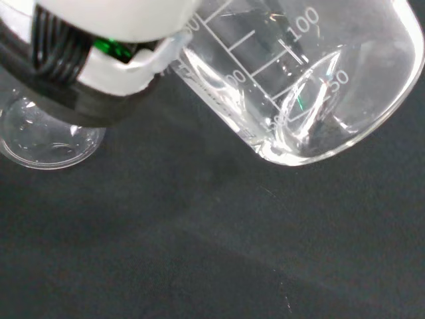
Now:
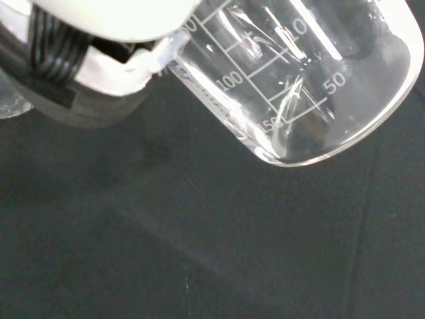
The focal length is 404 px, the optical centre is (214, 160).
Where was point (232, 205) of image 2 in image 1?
[323, 209]
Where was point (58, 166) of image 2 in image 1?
[126, 200]
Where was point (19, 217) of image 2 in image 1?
[97, 255]
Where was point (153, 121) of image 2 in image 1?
[214, 139]
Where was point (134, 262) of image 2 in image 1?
[222, 285]
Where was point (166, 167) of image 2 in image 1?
[237, 181]
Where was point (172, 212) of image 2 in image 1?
[254, 227]
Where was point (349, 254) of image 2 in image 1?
out of view
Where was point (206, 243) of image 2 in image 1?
[302, 255]
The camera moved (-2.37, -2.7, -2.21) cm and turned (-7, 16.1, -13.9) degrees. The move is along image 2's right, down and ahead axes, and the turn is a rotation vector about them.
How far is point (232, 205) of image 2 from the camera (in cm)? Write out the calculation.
Match in image 1: (323, 209)
Lens distortion: small
Without the rotation = (323, 209) rotated by (7, -16.1, 13.9) degrees = (199, 169)
Parallax in y = 169 - 205 = -36 px
Pixels from centre = 169 - 160 = 9 px
Depth = (focal length * move down - pixels from centre * move ahead) / parallax = (404 * (-2.7) - 9 * (-2.21)) / (-36) = (-1090.8 - (-19.89)) / (-36) = -1070.91 / (-36) = 29.7 cm
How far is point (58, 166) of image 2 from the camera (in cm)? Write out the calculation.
Match in image 1: (126, 200)
Lens distortion: small
Without the rotation = (126, 200) rotated by (7, -16.1, 13.9) degrees = (-5, 113)
Parallax in x = -5 - 58 = -63 px
Pixels from centre = -5 - 214 = -219 px
Depth = (focal length * move right - pixels from centre * move ahead) / parallax = (404 * (-2.37) - (-219) * (-2.21)) / (-63) = (-957.48 - 483.99) / (-63) = -1441.47 / (-63) = 22.9 cm
